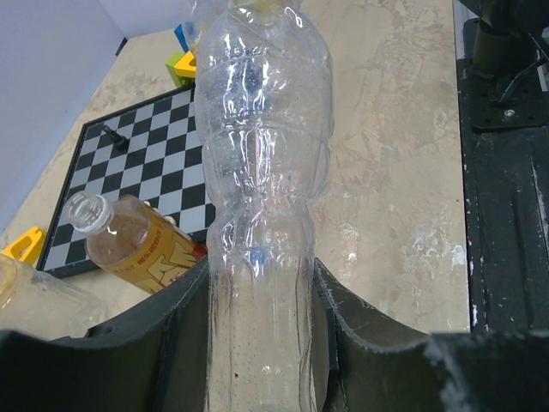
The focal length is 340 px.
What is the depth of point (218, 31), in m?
0.127
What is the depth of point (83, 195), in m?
0.254
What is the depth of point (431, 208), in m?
0.350
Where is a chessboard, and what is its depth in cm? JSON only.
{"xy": [159, 167], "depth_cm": 48.8}
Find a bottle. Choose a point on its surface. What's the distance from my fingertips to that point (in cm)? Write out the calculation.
Where the fingertips would meet: at (261, 264), depth ≈ 14.8 cm
Bottle: at (130, 240), depth ≈ 26.2 cm
Ahead = object depth − fingertip depth = 26.2 − 14.8 = 11.4 cm
Right of the fingertips ≈ -10.9 cm
Down from the fingertips ≈ 0.1 cm
Straight-line distance = √(ahead² + right² + down²) = √(11.4² + (-10.9)² + 0.1²) = 15.8 cm
